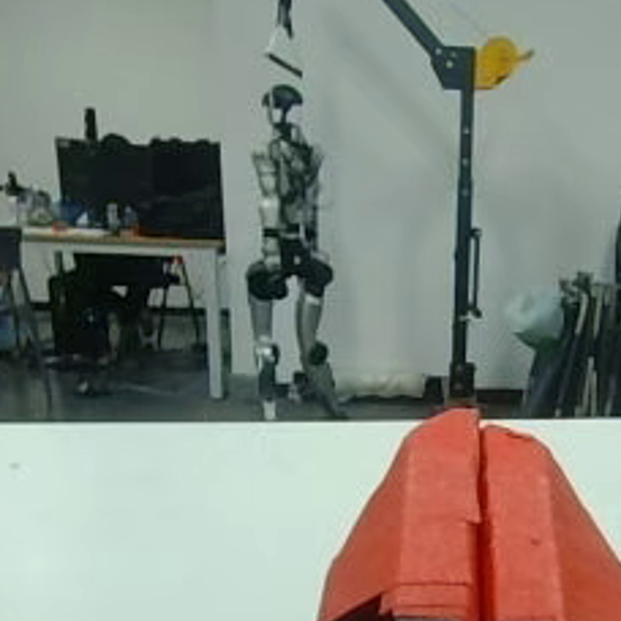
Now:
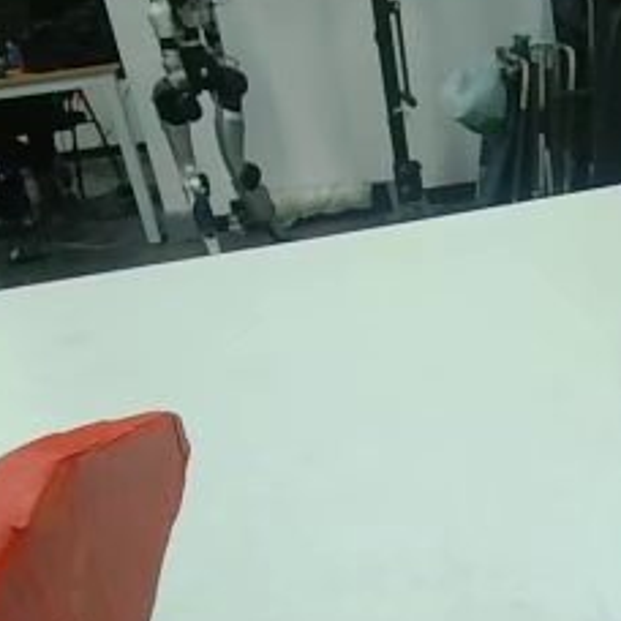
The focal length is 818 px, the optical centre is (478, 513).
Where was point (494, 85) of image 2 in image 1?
[554, 310]
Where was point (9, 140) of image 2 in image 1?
[106, 288]
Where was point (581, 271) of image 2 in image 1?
out of view
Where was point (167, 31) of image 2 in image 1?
[272, 222]
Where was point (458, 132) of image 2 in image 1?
[515, 344]
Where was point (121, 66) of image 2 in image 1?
[223, 244]
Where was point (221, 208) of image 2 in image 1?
[285, 377]
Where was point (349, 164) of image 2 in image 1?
[410, 357]
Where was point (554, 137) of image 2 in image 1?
[602, 363]
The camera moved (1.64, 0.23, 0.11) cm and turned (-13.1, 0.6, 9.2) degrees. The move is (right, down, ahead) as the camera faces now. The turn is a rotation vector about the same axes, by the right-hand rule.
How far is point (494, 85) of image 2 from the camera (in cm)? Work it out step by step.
Same point in image 1: (554, 310)
Lens distortion: small
With the camera's turn undone = (554, 310) rotated by (13.1, -0.6, -9.2) degrees = (500, 86)
Shift in x = 500 - 494 = 6 px, too small to triangulate
Depth by eye ~ 240.8 cm
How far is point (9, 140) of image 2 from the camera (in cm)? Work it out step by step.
Same point in image 1: (106, 288)
Lens distortion: small
With the camera's turn undone = (106, 288) rotated by (13.1, -0.6, -9.2) degrees = (13, 141)
Shift in x = 13 - 9 = 4 px, too small to triangulate
Depth by eye ~ 281.4 cm
